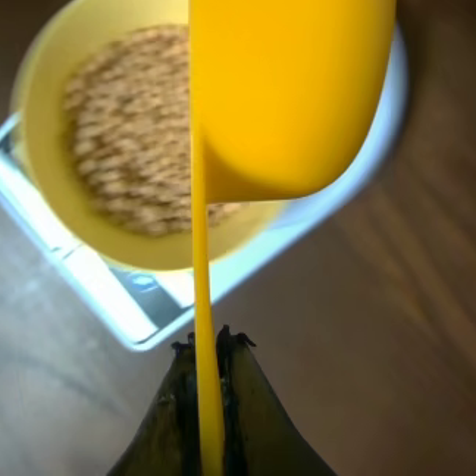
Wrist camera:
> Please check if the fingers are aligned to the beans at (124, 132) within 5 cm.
Yep
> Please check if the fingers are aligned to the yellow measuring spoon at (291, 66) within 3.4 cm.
Nope
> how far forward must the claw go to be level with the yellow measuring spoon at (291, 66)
About 2.7 cm
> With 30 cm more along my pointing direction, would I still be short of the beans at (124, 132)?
Nope
